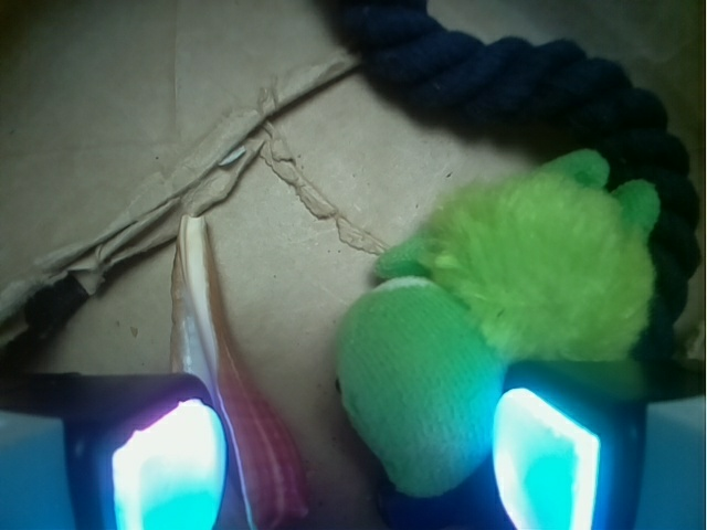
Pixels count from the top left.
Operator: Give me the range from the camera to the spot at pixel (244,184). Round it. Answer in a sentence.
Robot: The range from the camera to the spot at pixel (244,184) is 9 centimeters.
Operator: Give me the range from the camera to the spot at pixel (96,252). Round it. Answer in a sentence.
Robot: The range from the camera to the spot at pixel (96,252) is 8 centimeters.
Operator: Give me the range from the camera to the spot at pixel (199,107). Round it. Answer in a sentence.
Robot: The range from the camera to the spot at pixel (199,107) is 8 centimeters.
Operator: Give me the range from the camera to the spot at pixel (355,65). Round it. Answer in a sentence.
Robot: The range from the camera to the spot at pixel (355,65) is 9 centimeters.
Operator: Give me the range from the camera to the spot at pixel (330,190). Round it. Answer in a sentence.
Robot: The range from the camera to the spot at pixel (330,190) is 9 centimeters.
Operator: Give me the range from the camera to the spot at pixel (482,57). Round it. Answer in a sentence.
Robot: The range from the camera to the spot at pixel (482,57) is 9 centimeters.
